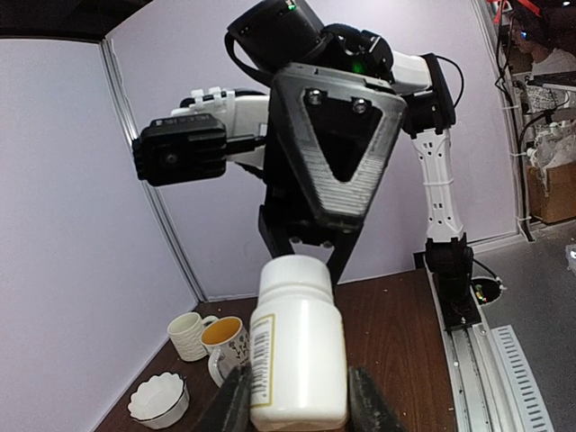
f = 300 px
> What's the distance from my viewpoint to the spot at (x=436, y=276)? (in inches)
25.4 in
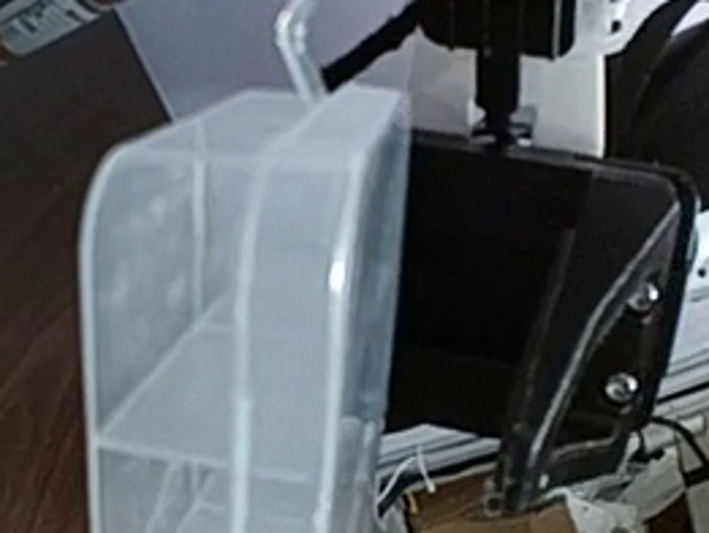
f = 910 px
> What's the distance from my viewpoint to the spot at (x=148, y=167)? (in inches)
2.8 in
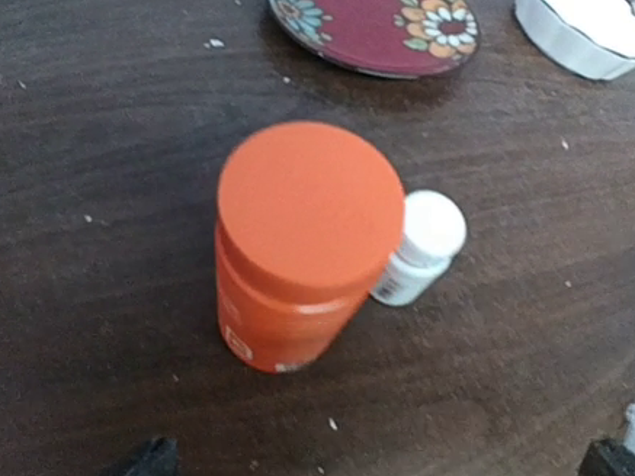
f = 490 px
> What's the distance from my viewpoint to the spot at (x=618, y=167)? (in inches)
12.5 in
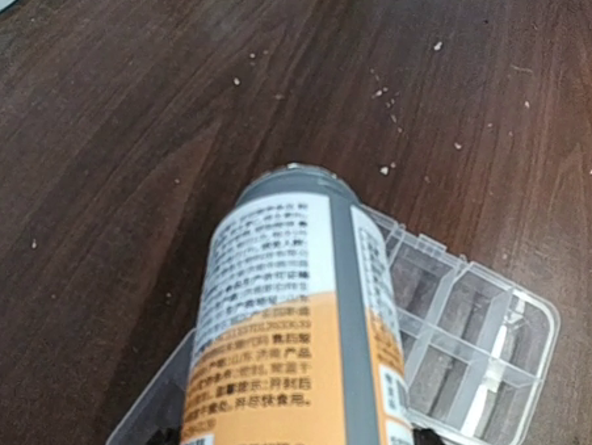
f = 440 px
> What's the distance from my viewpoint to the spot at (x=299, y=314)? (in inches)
3.4 in
